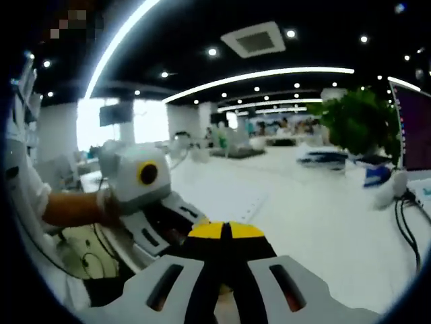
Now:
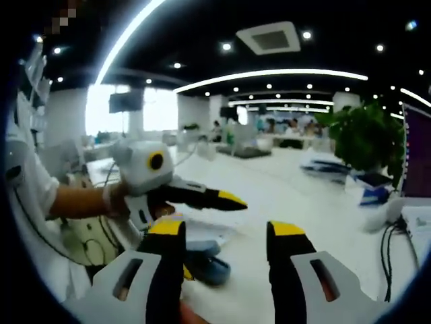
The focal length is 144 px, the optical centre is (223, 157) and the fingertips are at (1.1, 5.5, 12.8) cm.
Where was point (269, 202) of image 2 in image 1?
[271, 193]
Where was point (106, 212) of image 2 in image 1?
[99, 218]
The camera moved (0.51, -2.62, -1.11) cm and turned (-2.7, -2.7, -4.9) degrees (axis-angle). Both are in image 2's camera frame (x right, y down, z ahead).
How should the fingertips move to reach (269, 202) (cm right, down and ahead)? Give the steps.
Same point in image 1: (271, 193)
Lens distortion: too large to triangulate
Estimated depth: about 30.6 cm
Right of the camera: about 10.6 cm
Down from the camera: about 10.2 cm
Offset = (right, down, depth) - fingertips = (10.6, 10.2, 30.6) - (1.1, 5.5, 12.8) = (9.5, 4.7, 17.8) cm
Is that point where the fingertips would close? no
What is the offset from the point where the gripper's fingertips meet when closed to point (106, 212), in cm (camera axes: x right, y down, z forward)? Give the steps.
Same point in image 1: (99, 218)
Lens distortion: too large to triangulate
Estimated depth: about 20.1 cm
Right of the camera: about -23.9 cm
Down from the camera: about 11.3 cm
Offset = (right, down, depth) - fingertips = (-23.9, 11.3, 20.1) - (1.1, 5.5, 12.8) = (-25.0, 5.8, 7.3) cm
Is that point where the fingertips would close? no
